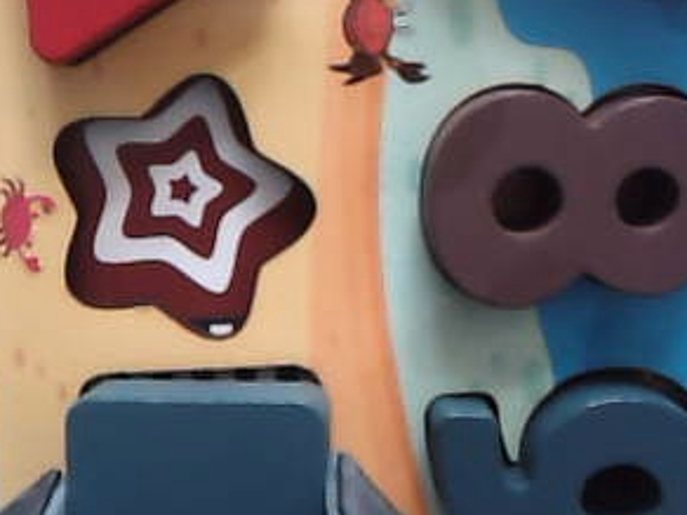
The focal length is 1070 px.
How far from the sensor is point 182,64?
14.0 cm

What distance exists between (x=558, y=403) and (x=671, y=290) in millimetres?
21

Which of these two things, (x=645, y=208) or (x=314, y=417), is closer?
(x=314, y=417)

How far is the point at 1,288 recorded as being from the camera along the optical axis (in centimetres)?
14.5

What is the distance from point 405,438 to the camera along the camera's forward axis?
0.15 m

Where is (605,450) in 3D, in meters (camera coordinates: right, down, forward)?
(0.035, 0.026, 0.146)

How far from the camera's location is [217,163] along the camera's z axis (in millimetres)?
147

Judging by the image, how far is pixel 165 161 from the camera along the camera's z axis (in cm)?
14.7

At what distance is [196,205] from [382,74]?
1.22 inches

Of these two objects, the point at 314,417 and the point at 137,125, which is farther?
the point at 137,125

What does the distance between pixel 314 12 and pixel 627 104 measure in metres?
0.04

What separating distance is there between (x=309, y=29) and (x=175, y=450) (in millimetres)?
60

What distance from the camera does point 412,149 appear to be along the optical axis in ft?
0.47

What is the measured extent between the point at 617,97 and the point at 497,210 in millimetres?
21

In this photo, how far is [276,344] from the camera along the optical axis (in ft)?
0.49

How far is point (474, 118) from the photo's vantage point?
5.39 inches

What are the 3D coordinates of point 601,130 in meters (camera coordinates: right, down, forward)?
(0.032, -0.016, 0.138)

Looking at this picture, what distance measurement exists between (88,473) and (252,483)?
0.02 meters

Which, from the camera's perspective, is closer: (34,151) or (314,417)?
(314,417)

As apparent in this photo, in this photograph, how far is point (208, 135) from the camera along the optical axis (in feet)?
0.48

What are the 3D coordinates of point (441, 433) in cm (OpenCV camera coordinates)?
(1.3, 2.4, 14.7)
